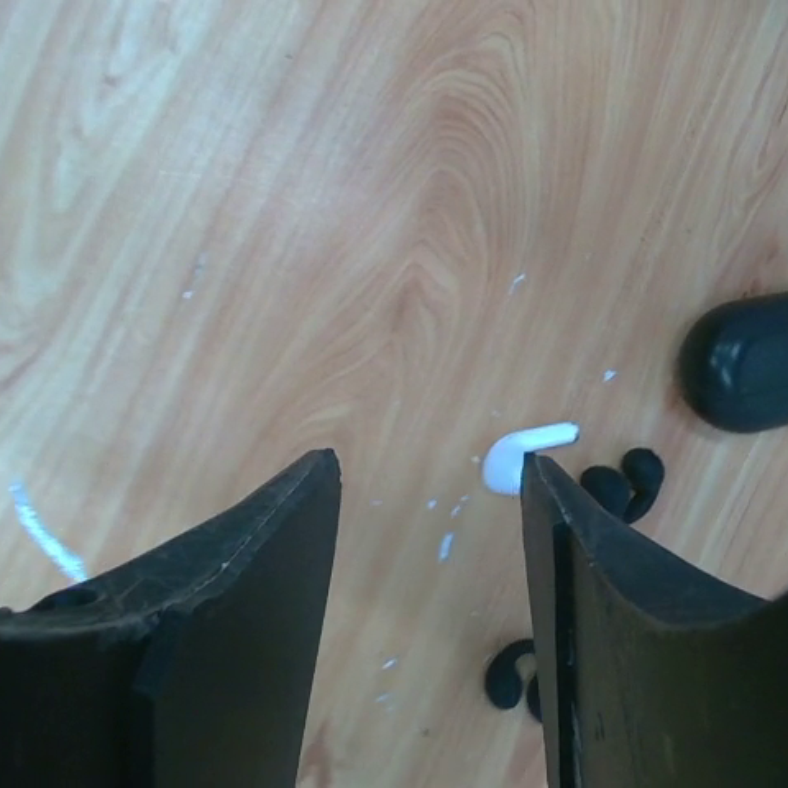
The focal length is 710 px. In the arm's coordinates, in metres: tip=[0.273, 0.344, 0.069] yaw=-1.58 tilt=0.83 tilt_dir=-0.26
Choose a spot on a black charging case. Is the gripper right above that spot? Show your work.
Black charging case: at (787, 352)
Going straight down, the gripper lands at: (386, 439)
Offset right in the image ~ 0.109 m
Offset up in the image ~ 0.024 m
Image right, in the arm's axes = (cos(yaw), sin(yaw)) = (cos(-1.58), sin(-1.58)) = (-0.009, -1.000)
Image up, in the arm's axes = (-sin(yaw), cos(yaw)) = (1.000, -0.009)
Move = offset right * image right + offset up * image up = 0.109 * (-0.009, -1.000) + 0.024 * (1.000, -0.009) = (0.023, -0.109) m
Goal = tip + move = (0.273, 0.344) + (0.023, -0.109) = (0.296, 0.235) m
Length of the move = sqrt(0.023**2 + (-0.109)**2) = 0.111 m
Lined up (within 0.02 m)? 0.111 >= 0.02, so no
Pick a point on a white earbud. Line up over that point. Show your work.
White earbud: at (503, 468)
Going straight down, the gripper lands at: (386, 439)
Offset right in the image ~ 0.033 m
Offset up in the image ~ -0.010 m
Image right, in the arm's axes = (cos(yaw), sin(yaw)) = (cos(-1.58), sin(-1.58)) = (-0.009, -1.000)
Image up, in the arm's axes = (-sin(yaw), cos(yaw)) = (1.000, -0.009)
Move = offset right * image right + offset up * image up = 0.033 * (-0.009, -1.000) + (-0.010) * (1.000, -0.009) = (-0.010, -0.033) m
Goal = tip + move = (0.273, 0.344) + (-0.010, -0.033) = (0.263, 0.311) m
Length of the move = sqrt((-0.010)**2 + (-0.033)**2) = 0.034 m
Already lined up (within 0.02 m)? 0.034 >= 0.02, so no
